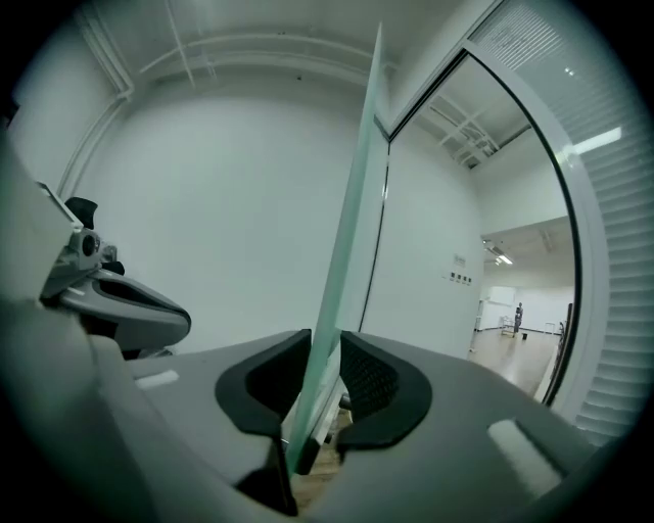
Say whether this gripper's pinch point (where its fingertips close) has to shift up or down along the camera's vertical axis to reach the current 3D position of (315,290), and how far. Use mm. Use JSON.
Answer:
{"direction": "down", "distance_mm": 182}

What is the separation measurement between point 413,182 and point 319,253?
48.20 inches

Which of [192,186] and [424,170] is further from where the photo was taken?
[424,170]

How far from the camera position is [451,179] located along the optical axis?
1.539 metres

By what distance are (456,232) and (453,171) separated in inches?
35.13

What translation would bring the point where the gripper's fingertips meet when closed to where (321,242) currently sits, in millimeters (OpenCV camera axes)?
(-39, -170, 1027)

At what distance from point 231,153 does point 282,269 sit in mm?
1059

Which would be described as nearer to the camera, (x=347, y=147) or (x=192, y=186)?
(x=192, y=186)

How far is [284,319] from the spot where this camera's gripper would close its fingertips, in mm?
1067

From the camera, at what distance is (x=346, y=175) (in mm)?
1212

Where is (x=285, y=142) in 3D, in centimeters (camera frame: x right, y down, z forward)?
(-35.7, -99.1, 111.2)

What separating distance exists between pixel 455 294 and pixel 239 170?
2477mm

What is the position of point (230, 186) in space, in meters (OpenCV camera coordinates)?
(-0.743, -0.552, 1.005)

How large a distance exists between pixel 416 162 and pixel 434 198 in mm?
444

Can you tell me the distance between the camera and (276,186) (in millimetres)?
1083

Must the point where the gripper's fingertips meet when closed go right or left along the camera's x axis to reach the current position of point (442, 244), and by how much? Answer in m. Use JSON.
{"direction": "right", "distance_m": 1.247}

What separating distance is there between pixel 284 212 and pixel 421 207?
4.289ft

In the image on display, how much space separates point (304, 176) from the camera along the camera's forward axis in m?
1.133

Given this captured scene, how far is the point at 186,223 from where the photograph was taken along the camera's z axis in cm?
91.2

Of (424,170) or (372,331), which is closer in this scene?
(372,331)

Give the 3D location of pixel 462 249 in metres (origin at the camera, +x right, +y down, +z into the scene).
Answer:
(1.625, -0.105, 1.511)

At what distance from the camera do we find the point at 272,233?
41.86 inches

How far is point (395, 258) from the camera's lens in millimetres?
1273

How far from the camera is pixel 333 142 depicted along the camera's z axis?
3.953ft

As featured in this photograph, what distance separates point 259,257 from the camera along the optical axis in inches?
40.82
